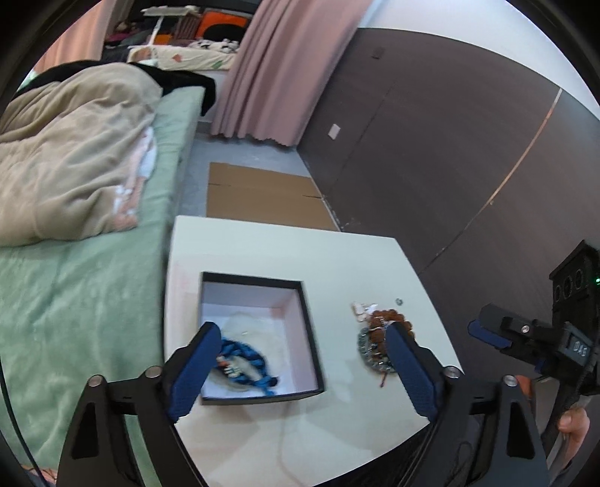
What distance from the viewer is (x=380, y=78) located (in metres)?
0.907

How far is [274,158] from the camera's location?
1545 millimetres

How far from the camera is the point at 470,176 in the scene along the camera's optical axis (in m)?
0.591

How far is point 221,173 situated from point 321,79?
968 mm

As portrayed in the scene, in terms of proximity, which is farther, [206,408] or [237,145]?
[237,145]

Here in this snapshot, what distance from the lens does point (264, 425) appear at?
18.1 cm

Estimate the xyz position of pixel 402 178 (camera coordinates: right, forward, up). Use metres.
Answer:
(0.424, 0.869, 0.346)

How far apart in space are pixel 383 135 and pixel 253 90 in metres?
0.910

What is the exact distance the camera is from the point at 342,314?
0.312 m

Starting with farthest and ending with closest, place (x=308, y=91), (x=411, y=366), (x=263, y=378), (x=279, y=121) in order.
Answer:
(x=279, y=121) > (x=308, y=91) > (x=263, y=378) > (x=411, y=366)

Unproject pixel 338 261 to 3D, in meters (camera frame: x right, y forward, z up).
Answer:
(0.059, 0.377, -0.002)

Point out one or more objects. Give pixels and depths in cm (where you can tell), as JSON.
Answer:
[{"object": "blue bead bracelet", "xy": [246, 361]}, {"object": "black box", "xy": [310, 330], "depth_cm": 21.5}, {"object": "white table", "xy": [337, 259], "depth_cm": 38.1}, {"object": "green sheet", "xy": [74, 299]}, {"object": "dark wall", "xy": [450, 149], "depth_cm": 64.6}]

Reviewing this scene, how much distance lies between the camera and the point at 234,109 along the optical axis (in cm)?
124.7

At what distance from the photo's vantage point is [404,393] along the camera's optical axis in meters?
0.257

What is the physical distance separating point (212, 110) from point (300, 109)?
0.628 metres

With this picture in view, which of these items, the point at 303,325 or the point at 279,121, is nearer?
the point at 303,325

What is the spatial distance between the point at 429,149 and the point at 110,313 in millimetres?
1024

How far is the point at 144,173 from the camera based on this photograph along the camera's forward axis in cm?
32.4
